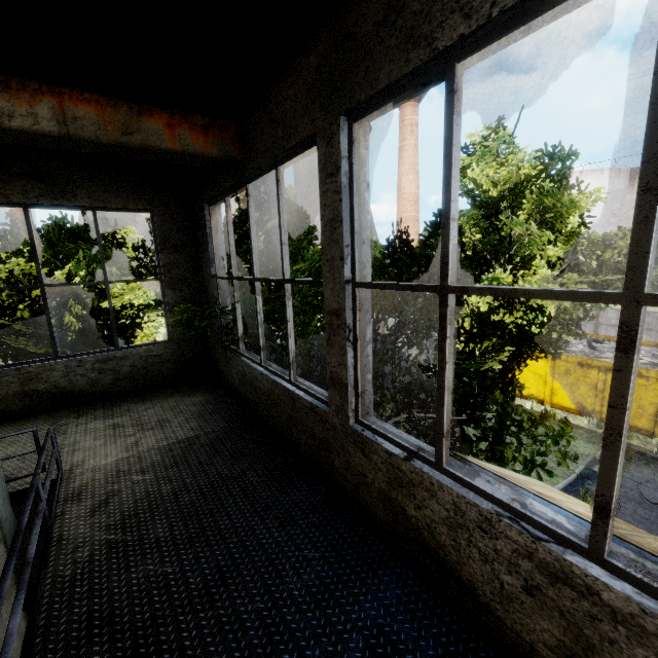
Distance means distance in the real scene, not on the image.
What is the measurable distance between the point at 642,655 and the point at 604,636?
0.14 meters

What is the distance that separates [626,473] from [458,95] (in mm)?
13421

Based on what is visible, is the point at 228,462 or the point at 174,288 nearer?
the point at 228,462

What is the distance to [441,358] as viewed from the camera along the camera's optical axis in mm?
2209

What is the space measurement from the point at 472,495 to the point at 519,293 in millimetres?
1331

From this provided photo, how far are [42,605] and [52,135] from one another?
13.3 ft

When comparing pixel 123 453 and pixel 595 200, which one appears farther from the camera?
pixel 595 200

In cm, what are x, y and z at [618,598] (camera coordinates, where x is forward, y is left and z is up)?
(151, -133, -124)

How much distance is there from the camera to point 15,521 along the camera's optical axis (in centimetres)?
377

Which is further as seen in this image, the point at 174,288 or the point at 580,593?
the point at 174,288

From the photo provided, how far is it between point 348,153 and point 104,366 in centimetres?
605

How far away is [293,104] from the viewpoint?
3.09 meters

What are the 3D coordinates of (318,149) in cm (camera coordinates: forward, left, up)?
(288, 9, 157)

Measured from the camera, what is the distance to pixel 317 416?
3607 millimetres

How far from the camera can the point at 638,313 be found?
4.46ft

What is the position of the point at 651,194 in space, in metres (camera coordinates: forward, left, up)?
(1.28, -1.25, 0.52)

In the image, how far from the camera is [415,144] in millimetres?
62750

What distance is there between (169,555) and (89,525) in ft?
3.37

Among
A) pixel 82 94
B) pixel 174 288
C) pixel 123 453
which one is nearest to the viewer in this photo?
pixel 82 94

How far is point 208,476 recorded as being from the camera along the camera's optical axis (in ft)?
12.8

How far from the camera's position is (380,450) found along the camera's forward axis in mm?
2777

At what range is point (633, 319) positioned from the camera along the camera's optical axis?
4.51ft

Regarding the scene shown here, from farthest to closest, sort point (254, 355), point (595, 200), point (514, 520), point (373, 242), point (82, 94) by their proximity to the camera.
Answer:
point (373, 242) → point (595, 200) → point (254, 355) → point (82, 94) → point (514, 520)
